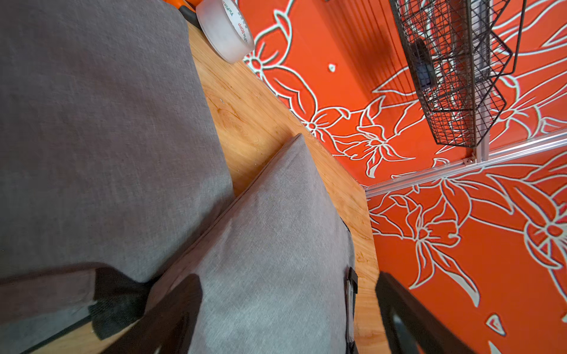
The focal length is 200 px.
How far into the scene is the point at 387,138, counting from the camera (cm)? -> 64.1
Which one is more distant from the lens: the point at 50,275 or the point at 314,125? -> point at 314,125
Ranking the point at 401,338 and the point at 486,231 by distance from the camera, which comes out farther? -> point at 486,231
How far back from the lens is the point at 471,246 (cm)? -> 61.3
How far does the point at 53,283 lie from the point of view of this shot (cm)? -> 10.7
